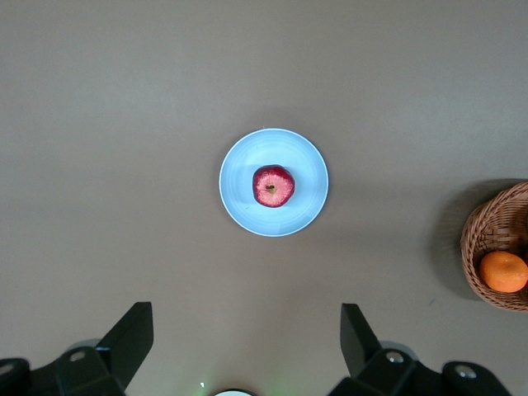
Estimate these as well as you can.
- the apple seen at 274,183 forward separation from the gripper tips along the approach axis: 36.7 centimetres.
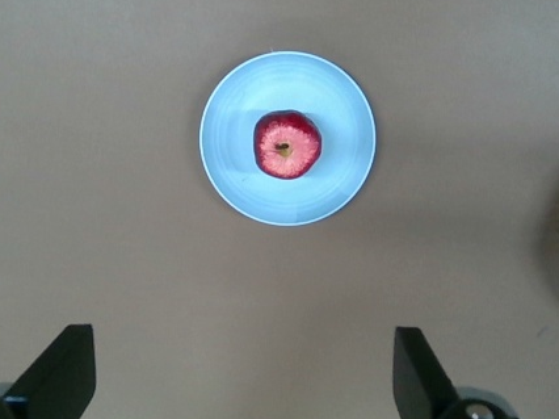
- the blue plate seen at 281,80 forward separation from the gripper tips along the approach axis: 42.8 centimetres.
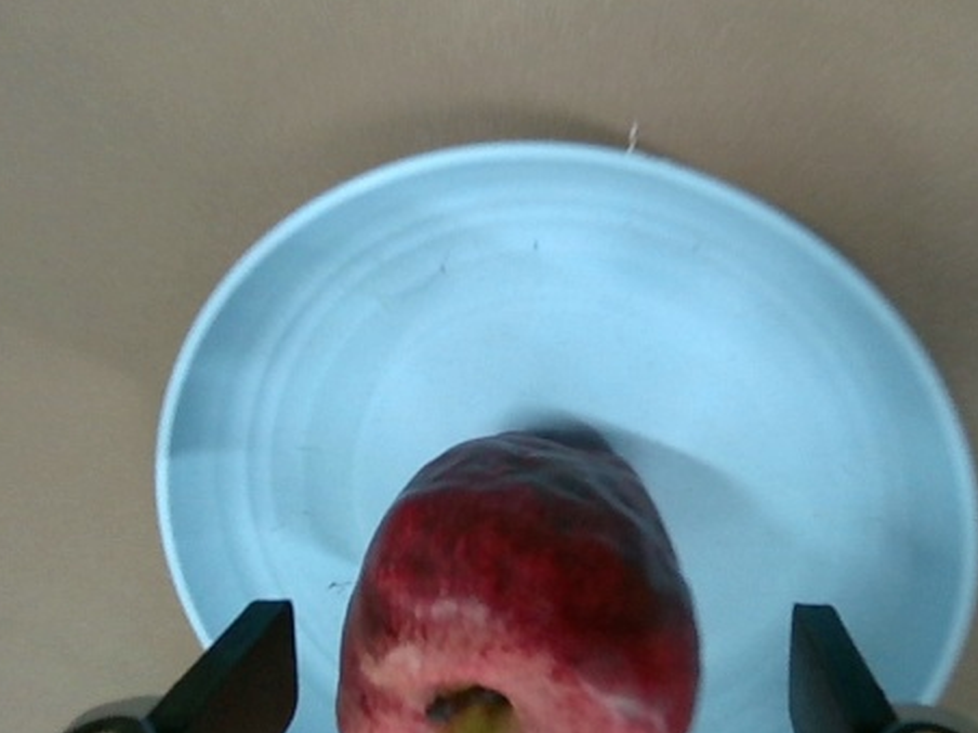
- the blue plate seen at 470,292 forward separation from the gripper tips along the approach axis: 4.2 centimetres.
